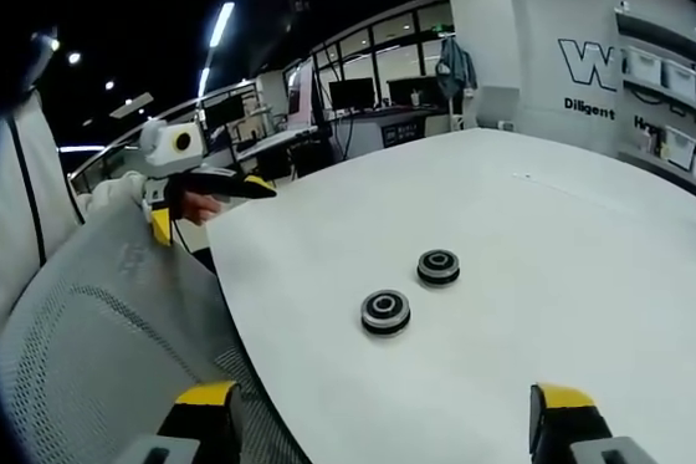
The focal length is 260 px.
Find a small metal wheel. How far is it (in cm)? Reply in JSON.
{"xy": [385, 307], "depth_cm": 22.2}
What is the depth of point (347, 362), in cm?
20.1
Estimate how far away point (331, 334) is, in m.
0.229
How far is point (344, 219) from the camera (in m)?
0.412
